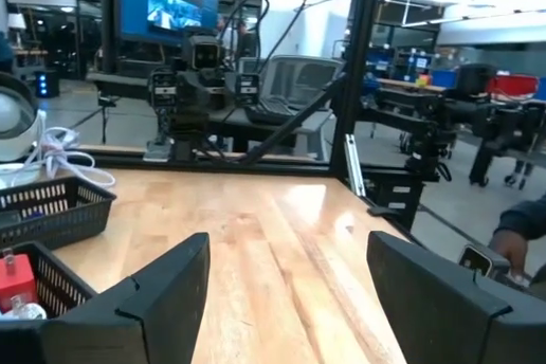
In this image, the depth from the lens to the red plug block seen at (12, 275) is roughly 27.9cm.
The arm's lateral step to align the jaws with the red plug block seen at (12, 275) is 21.2cm left.
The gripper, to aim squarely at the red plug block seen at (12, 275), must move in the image down.
